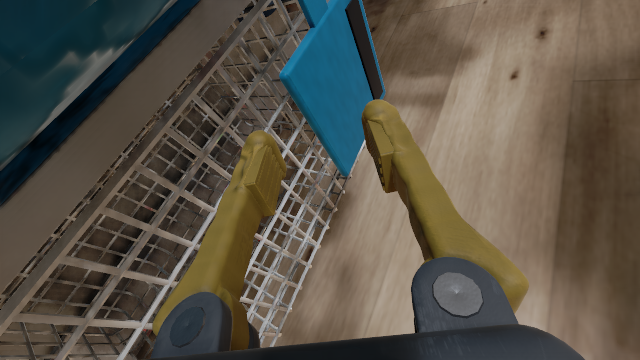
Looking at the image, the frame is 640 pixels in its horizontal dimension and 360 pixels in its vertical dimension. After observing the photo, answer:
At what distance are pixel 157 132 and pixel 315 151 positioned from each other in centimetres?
16.1

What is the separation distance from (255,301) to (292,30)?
25.0cm

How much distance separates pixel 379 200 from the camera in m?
0.438

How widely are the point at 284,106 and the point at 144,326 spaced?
190 millimetres

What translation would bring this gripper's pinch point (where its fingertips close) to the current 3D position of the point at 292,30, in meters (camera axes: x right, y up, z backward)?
(-0.024, 0.109, -0.083)

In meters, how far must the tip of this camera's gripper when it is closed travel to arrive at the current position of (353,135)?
0.077

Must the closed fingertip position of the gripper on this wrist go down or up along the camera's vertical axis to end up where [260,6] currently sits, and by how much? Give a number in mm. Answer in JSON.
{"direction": "up", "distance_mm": 107}

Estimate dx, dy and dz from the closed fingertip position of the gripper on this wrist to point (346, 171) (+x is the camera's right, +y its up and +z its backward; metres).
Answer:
(0.021, -0.014, -0.072)

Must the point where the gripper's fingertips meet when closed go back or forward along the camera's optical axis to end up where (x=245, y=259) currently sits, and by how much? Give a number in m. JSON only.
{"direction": "back", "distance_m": 0.040}

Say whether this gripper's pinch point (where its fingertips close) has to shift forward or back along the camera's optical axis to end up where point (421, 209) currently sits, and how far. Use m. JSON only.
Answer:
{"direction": "back", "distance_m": 0.060}

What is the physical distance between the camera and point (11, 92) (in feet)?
0.239

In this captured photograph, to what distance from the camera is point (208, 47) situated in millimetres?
144

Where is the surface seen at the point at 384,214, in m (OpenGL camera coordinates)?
(0.108, -0.058, -0.421)

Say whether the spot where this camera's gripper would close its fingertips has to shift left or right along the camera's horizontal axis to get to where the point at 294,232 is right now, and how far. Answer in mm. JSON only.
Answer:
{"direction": "left", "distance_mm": 38}

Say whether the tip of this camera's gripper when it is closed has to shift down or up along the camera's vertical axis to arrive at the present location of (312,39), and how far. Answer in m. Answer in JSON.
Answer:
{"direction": "up", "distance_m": 0.060}

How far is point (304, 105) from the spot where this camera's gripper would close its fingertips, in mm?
30

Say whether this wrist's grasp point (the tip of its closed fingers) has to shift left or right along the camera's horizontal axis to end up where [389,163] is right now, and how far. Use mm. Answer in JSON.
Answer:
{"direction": "right", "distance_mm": 26}

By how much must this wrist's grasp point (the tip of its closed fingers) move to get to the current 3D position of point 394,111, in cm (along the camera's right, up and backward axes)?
(3.3, 1.0, 2.1)

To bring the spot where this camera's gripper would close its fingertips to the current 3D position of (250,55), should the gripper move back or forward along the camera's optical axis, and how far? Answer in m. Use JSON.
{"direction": "forward", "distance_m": 0.053}

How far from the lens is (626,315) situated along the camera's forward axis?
0.847 ft
